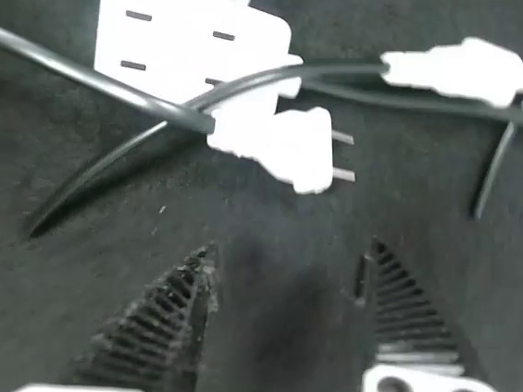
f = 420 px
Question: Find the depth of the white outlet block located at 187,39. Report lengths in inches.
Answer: About 4.5 inches from the camera.

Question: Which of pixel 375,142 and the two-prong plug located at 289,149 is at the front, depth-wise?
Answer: That's the two-prong plug located at 289,149.

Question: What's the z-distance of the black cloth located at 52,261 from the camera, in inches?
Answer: Close to 5.4 inches.

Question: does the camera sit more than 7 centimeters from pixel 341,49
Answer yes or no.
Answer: yes

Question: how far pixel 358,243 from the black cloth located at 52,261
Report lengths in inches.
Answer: About 4.1 inches apart.

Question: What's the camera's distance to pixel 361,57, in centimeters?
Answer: Roughly 13.7 centimeters.

